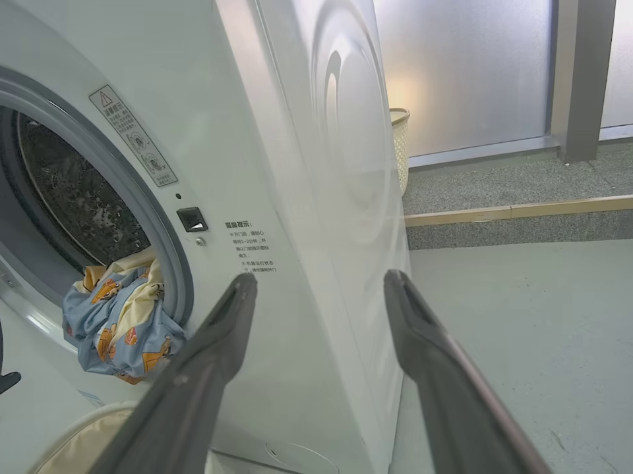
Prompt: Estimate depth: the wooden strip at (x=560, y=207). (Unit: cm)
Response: 80.6 centimeters

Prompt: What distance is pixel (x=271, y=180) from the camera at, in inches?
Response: 8.6 inches

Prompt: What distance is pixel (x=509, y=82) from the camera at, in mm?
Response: 995 millimeters

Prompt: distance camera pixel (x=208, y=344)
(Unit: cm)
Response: 7.9 centimeters

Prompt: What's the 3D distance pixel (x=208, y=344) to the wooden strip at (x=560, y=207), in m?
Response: 0.979 meters

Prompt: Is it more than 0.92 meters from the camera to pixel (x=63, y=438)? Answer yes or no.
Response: No

